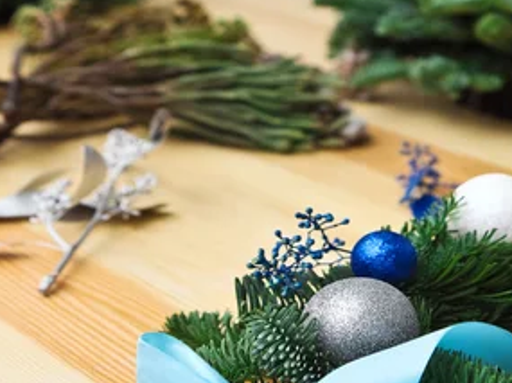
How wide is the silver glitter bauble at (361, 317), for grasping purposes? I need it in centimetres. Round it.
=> 5cm
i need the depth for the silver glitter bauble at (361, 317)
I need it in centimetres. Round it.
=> 91cm
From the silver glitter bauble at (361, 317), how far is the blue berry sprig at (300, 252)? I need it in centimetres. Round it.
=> 6cm
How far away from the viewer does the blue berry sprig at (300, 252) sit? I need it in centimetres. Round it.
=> 96cm
